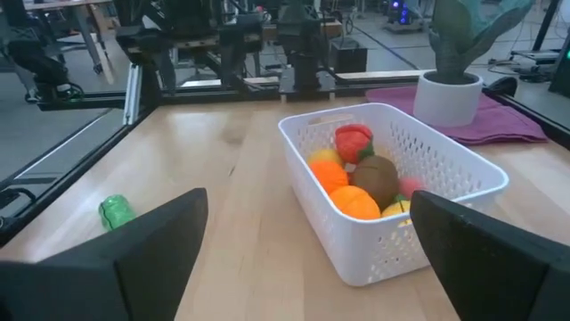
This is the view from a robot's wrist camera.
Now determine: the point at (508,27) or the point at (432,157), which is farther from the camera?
point at (508,27)
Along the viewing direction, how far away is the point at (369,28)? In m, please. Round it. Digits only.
4.45
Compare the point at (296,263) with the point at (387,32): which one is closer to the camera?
point at (296,263)
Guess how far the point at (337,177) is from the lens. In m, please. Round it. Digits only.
0.30
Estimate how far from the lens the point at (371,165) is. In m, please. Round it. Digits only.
0.31
